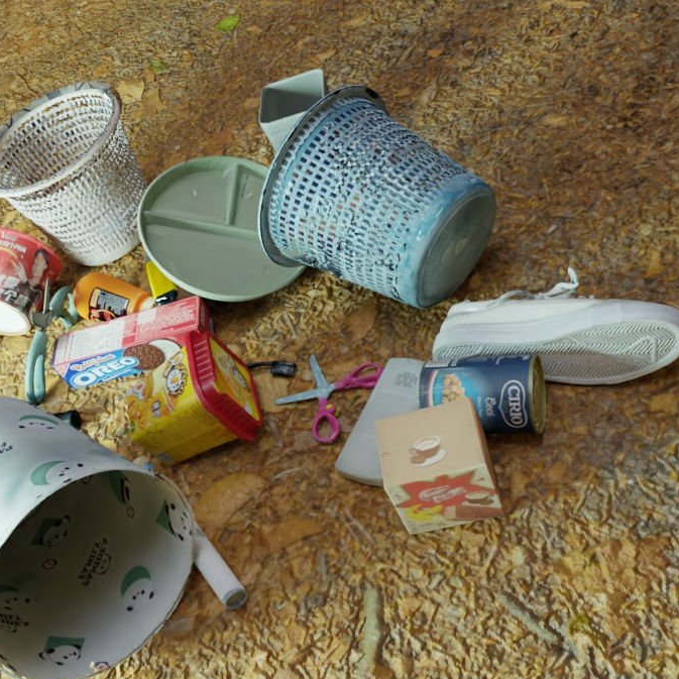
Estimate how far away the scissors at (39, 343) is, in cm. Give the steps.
Edge pixels: (71, 287), (25, 393)
Real size parallel to the image plane ~ 15.2 cm
Size in the image = sqrt((71 - 25)**2 + (393 - 287)**2) = 116 px
Focal length ~ 930 px
Distance = focal length * real size / size in the image = 930 * 15.2 / 116 = 121.9 cm
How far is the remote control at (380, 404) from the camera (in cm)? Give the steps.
Edge pixels: (413, 358), (354, 481)
Real size parallel to the image plane ~ 14.2 cm
Size in the image = sqrt((413 - 354)**2 + (481 - 358)**2) = 136 px
Distance = focal length * real size / size in the image = 930 * 14.2 / 136 = 97.1 cm
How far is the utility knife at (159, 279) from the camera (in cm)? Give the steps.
Edge pixels: (151, 260), (166, 304)
Real size parallel to the image plane ~ 6.2 cm
Size in the image = sqrt((166 - 151)**2 + (304 - 260)**2) = 46 px
Distance = focal length * real size / size in the image = 930 * 6.2 / 46 = 125.3 cm
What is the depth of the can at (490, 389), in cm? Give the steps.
Edge pixels: (418, 394), (545, 394)
Real size parallel to the image plane ~ 12.4 cm
Size in the image = 545 - 418 = 127 px
Distance = focal length * real size / size in the image = 930 * 12.4 / 127 = 90.8 cm
